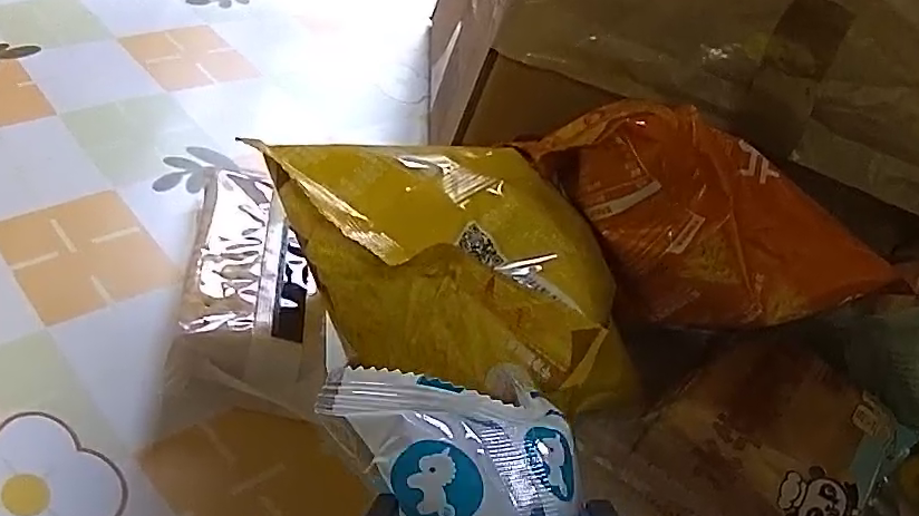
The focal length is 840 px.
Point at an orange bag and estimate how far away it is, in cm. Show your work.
Pixel: (705, 232)
Edges: (647, 103), (773, 324)
Size in pixels = √((773 - 647)² + (324 - 103)²) = 254 px
Physical size ≈ 7.5 cm
Depth = focal length · physical size / size in pixels = 840 · 7.5 / 254 = 24.8 cm
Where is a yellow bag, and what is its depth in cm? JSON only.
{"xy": [451, 266], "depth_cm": 20.2}
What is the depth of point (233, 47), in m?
0.352
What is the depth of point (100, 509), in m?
0.185
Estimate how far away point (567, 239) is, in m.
0.223
